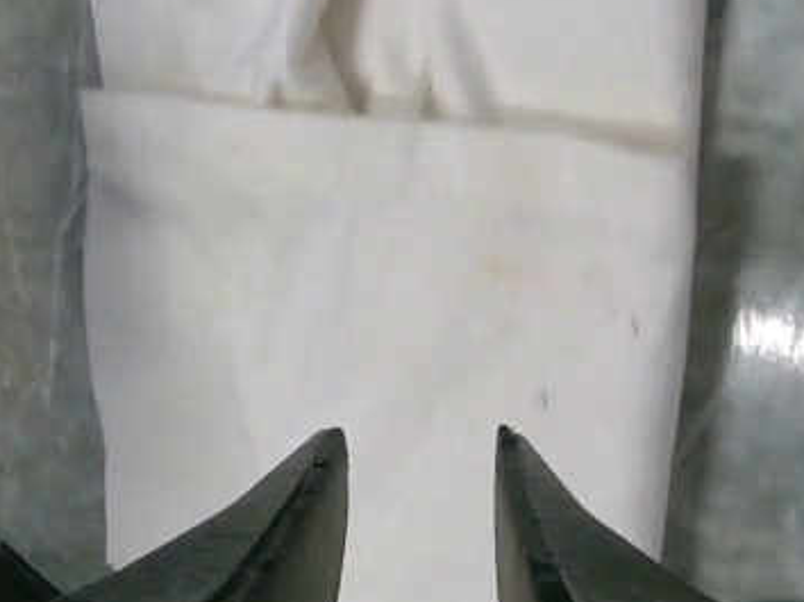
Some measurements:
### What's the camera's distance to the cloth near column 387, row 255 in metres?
approximately 0.240 meters

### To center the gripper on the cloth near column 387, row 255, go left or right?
left

